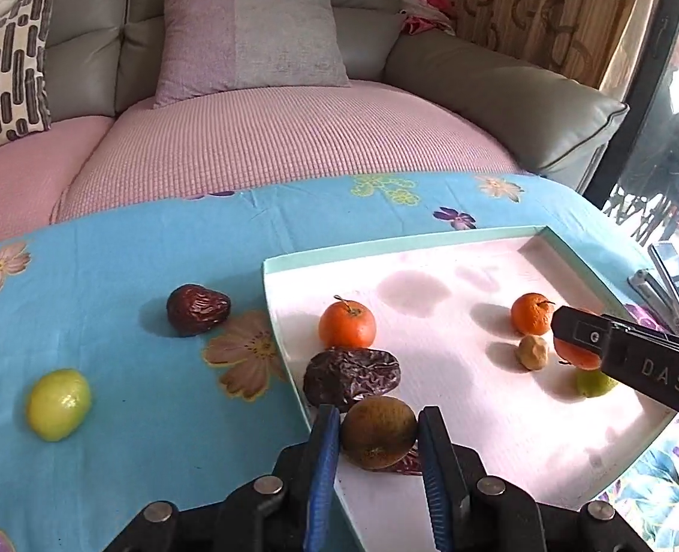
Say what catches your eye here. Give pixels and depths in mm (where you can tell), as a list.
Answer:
- small brown fruit [377,431]: 110 mm
- blue floral cloth [116,280]: 266 mm
- yellow-green fruit [59,403]
- tray [403,246]: 293 mm

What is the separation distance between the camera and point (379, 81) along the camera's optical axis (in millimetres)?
919

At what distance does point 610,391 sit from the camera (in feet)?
0.738

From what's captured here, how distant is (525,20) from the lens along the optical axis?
80.5 cm

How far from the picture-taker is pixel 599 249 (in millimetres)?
386

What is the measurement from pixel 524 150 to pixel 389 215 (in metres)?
0.392

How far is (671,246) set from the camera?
0.322m

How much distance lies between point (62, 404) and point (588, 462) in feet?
1.106

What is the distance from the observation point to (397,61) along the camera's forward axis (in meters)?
0.872

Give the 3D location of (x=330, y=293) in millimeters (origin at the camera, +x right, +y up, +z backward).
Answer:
(-7, -13, -274)

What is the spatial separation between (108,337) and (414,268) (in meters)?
0.248

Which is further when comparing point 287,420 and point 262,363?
point 262,363

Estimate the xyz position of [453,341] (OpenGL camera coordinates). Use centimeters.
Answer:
(8.1, -4.7, -25.1)

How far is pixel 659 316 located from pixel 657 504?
0.235 meters

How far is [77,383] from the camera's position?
0.577 ft

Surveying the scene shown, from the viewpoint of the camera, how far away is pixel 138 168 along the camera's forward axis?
0.420 meters

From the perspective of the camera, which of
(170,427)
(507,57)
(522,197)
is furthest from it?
(507,57)

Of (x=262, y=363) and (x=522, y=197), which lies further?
(x=522, y=197)
